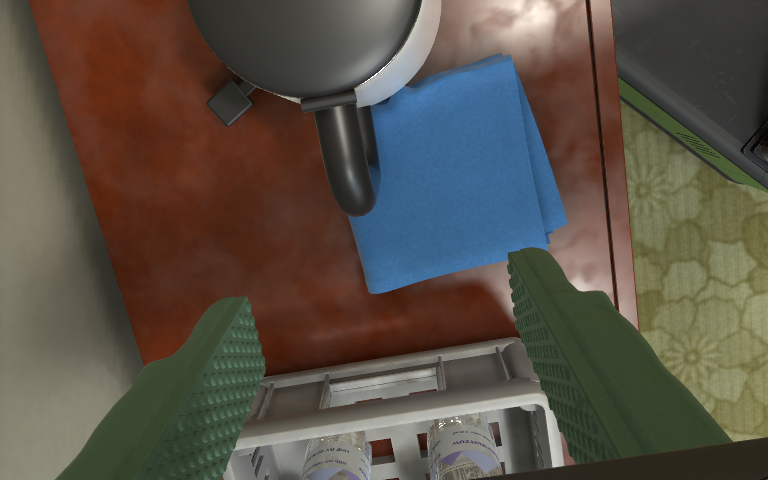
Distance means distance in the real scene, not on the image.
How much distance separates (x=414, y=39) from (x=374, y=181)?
93 mm

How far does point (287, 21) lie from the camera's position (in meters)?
0.32

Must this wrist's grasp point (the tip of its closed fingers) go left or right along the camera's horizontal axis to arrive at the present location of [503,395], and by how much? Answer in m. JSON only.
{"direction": "right", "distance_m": 0.089}

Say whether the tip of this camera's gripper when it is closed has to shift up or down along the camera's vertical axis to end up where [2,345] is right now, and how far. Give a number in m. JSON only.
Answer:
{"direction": "down", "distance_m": 0.052}

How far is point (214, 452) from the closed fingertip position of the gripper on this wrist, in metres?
0.06

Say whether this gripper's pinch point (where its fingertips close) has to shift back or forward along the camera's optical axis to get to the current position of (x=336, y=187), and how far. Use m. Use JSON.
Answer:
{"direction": "forward", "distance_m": 0.173}

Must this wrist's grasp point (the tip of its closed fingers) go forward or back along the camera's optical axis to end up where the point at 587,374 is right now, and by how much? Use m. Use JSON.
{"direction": "back", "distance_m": 0.074}

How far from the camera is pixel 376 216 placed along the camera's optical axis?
1.752 feet

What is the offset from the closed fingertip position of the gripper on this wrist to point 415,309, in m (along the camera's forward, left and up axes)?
(0.395, -0.028, -0.041)

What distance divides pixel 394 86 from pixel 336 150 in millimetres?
120

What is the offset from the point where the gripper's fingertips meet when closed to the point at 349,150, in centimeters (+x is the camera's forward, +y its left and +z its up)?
(16.4, 1.8, 6.8)

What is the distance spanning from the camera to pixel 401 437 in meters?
0.60

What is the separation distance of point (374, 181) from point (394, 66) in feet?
0.26

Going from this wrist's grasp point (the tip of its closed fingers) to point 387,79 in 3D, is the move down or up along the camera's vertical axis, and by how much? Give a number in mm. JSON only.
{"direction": "up", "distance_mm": 115}

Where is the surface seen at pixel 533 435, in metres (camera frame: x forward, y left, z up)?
(0.583, -0.134, -0.175)

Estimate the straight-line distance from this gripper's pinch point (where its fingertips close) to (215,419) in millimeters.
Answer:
58

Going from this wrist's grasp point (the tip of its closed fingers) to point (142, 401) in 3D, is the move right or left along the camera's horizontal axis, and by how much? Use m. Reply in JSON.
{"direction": "left", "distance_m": 0.048}

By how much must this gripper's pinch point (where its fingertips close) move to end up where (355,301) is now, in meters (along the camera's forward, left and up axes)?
(0.394, 0.025, -0.034)

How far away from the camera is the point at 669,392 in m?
0.10

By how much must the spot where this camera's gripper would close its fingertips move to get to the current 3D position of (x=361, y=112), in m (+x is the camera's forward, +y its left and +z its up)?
(0.299, 0.016, 0.115)
